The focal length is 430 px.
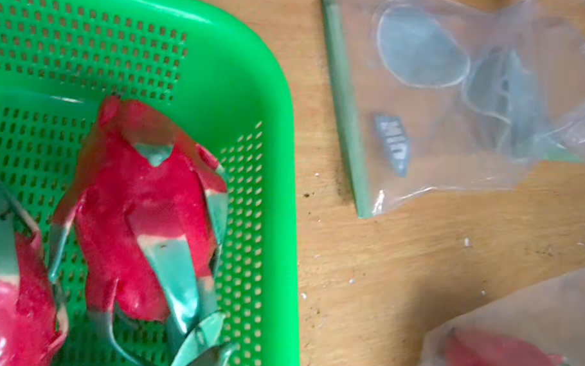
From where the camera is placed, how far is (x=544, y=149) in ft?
1.518

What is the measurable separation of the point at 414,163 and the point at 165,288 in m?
0.290

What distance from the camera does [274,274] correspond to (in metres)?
0.246

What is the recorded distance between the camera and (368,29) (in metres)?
0.462

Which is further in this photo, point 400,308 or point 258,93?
point 400,308

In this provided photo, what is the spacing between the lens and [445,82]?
0.477 meters

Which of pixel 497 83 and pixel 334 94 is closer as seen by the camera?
pixel 334 94

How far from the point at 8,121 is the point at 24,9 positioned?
0.083 metres

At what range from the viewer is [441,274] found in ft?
1.396

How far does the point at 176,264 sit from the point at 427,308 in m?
0.268

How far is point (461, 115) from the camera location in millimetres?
472

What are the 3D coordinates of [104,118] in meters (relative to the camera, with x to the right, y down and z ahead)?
(-0.111, -0.036, 0.240)

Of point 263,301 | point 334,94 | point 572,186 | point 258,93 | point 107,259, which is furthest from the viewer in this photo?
point 572,186

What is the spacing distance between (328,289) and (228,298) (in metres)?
0.117

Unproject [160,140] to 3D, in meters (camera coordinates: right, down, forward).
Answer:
(-0.074, -0.022, 0.232)

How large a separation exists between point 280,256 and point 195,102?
131 millimetres

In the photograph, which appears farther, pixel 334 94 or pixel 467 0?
pixel 467 0

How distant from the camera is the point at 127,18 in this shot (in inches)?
9.97

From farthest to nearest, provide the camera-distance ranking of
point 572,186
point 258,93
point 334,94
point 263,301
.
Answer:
point 572,186 > point 334,94 > point 258,93 > point 263,301

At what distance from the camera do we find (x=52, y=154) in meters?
0.287

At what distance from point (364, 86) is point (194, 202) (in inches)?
10.14

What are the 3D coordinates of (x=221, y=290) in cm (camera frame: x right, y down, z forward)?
(-4.8, 6.6, 28.3)

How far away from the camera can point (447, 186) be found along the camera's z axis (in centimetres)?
45.2
